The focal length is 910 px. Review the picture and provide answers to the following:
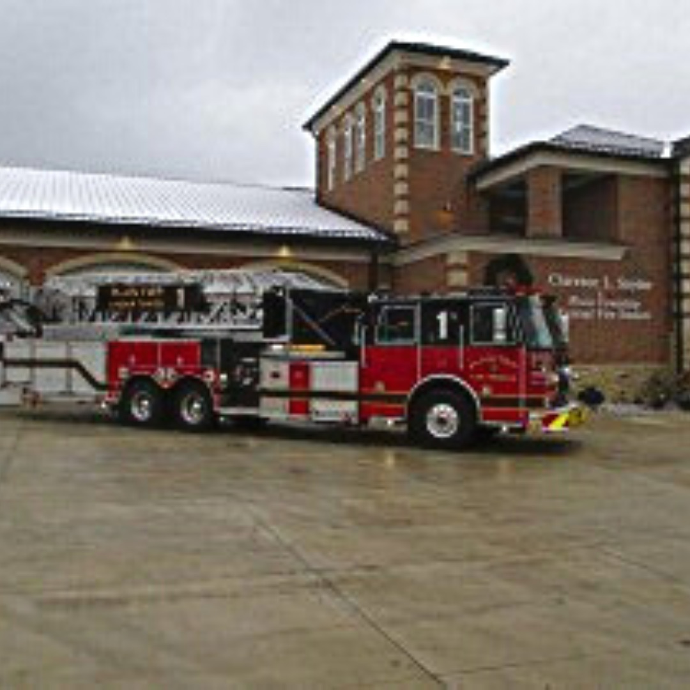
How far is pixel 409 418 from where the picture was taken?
47.9ft

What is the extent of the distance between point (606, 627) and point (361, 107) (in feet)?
85.5

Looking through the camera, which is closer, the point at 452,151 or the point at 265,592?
the point at 265,592

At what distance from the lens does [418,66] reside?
27109 millimetres

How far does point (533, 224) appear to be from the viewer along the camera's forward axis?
2442 centimetres

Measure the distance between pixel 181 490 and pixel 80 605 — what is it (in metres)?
4.30

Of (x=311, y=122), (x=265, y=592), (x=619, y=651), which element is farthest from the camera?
(x=311, y=122)

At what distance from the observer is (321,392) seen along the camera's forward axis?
1531 centimetres

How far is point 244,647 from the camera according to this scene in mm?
4895

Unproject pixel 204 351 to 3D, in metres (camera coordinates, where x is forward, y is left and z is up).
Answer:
(16.33, 2.53, -0.12)

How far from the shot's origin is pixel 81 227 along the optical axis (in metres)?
23.9

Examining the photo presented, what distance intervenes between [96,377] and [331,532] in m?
10.4

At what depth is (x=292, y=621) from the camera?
5.39 metres

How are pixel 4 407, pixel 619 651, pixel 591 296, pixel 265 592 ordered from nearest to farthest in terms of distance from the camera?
pixel 619 651 < pixel 265 592 < pixel 4 407 < pixel 591 296

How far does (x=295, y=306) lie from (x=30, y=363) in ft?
18.7

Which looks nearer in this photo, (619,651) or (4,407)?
(619,651)

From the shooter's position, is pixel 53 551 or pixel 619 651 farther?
pixel 53 551

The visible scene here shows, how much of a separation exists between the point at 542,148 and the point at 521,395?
12.2 m

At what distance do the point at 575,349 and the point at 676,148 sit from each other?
7.59 meters

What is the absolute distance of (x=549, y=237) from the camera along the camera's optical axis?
75.4 ft

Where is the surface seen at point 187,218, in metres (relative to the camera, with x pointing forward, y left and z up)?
(25.31, 4.40, 3.54)

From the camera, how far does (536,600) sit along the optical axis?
5938 mm

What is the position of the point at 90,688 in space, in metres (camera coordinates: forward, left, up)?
(4.31, 1.21, -1.63)
